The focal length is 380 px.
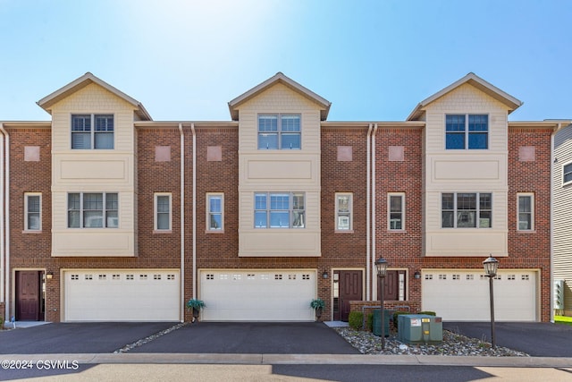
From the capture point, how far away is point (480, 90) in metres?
15.3

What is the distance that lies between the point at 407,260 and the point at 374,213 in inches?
90.9

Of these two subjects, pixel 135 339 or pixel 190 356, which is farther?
pixel 135 339

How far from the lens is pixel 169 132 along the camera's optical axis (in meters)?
15.7

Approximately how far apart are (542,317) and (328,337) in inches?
374

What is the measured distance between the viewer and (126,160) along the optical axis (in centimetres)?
1506

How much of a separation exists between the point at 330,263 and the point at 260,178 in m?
4.38

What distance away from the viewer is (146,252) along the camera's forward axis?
1534 centimetres

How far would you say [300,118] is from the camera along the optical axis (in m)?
15.4

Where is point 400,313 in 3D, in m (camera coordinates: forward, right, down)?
(12.47, 3.72, 3.97)

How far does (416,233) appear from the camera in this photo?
50.9 feet

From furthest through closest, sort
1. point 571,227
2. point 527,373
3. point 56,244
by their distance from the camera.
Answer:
point 571,227
point 56,244
point 527,373

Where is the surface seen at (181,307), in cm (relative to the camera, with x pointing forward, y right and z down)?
(1530, -414, 462)

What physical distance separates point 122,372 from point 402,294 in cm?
1082

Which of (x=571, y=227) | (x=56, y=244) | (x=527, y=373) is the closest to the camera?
(x=527, y=373)

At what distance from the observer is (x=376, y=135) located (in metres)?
15.7

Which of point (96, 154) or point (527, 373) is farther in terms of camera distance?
point (96, 154)

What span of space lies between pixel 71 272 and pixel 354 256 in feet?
37.1

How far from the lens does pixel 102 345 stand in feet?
35.6

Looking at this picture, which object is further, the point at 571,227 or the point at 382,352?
the point at 571,227

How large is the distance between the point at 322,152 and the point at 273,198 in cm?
272

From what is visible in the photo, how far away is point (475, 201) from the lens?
597 inches

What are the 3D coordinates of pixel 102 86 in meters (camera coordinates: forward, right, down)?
(15.06, -7.19, -4.09)
